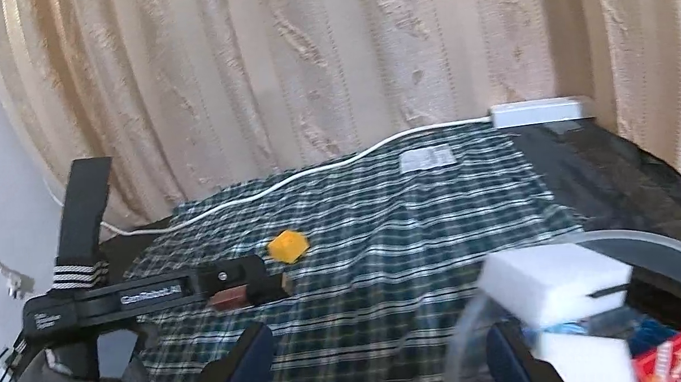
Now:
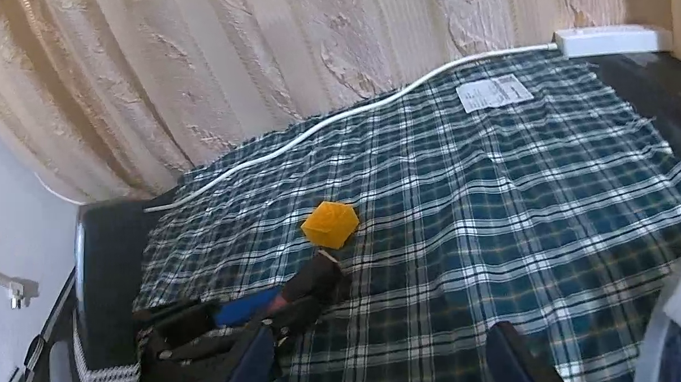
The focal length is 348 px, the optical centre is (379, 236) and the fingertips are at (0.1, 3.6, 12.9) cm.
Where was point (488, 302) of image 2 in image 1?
[379, 294]
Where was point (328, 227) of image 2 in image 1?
[286, 247]
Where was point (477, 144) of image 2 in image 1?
[401, 196]
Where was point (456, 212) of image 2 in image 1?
[372, 240]
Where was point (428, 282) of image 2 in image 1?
[345, 283]
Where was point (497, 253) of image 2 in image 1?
[395, 266]
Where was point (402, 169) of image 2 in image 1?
[345, 213]
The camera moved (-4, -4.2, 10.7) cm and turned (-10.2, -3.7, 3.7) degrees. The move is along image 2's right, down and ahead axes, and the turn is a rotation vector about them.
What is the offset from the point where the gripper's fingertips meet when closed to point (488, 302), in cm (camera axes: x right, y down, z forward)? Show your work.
Same point in image 1: (379, 294)
Lens distortion: small
With the camera's turn undone = (379, 294) rotated by (10.2, 3.7, -3.7) degrees = (403, 231)
Disparity in x = 403 − 488 = -85 px
Pixels from centre = 403 − 379 = 24 px
Depth = (focal length × move right − pixels from centre × move ahead) / disparity = (348 × (-4) − 24 × 10.7) / (-85) = (-1392 − 256.8) / (-85) = -1648.8 / (-85) = 19.4 cm
Right of the camera ≈ 6.4 cm
Down from the camera ≈ 3.9 cm
Offset = (right, down, depth) − fingertips = (6.4, 3.9, 19.4) − (0.1, 3.6, 12.9) = (6.3, 0.3, 6.5) cm
If I closed now, would that point be between the fingertips? no
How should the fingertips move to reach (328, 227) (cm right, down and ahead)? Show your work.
Same point in image 1: (286, 247)
Lens distortion: small
With the camera's turn undone = (286, 247) rotated by (10.2, 3.7, -3.7) degrees = (308, 190)
Disparity in y = 190 − 227 = -37 px
Pixels from centre = 190 − 236 = -46 px
Depth = (focal length × move down − pixels from centre × move ahead) / disparity = (348 × (-4.2) − (-46) × 10.7) / (-37) = (-1461.6 − (-492.2)) / (-37) = -969.4 / (-37) = 26.2 cm
Right of the camera = (x − centre x) × depth / focal length = (328 − 379) × 26.2 / 348 = -3.8 cm
Down from the camera = (y − centre y) × depth / focal length = (227 − 236) × 26.2 / 348 = -0.7 cm
Offset = (right, down, depth) − fingertips = (-3.8, -0.7, 26.2) − (0.1, 3.6, 12.9) = (-3.9, -4.3, 13.3) cm
If I closed now, would that point be between the fingertips? no
